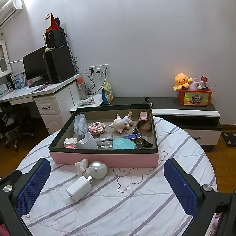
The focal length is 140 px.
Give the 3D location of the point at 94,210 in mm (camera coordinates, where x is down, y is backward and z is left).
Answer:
(183, -220, 43)

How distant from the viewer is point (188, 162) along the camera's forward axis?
11.46 inches

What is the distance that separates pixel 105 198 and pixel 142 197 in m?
0.08

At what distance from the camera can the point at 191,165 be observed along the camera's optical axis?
278 mm

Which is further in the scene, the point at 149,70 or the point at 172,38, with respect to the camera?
the point at 149,70

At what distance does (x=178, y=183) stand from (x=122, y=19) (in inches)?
57.12

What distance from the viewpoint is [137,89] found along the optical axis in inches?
57.34

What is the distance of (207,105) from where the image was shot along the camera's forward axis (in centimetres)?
111.2

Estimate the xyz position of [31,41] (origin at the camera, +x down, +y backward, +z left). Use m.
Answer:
(-1.126, -1.416, 1.205)

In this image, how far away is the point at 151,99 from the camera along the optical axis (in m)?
1.39

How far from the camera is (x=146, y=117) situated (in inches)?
16.61

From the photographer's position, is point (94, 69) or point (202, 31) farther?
point (94, 69)

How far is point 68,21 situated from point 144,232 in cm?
178.9

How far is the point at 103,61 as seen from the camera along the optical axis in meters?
1.39

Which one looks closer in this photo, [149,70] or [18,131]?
[149,70]

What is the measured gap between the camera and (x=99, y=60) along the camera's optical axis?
54.92 inches

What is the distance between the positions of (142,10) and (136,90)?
34.54 inches
